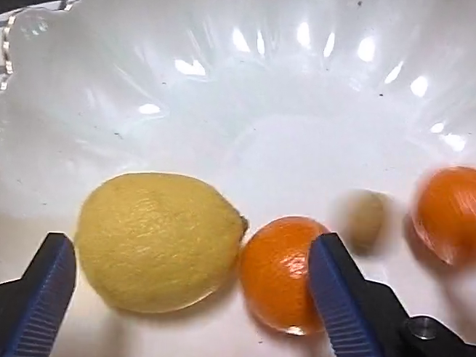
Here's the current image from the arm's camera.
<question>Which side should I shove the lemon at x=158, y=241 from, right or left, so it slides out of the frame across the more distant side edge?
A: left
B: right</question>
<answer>A: left</answer>
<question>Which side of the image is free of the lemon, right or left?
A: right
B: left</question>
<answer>A: right</answer>
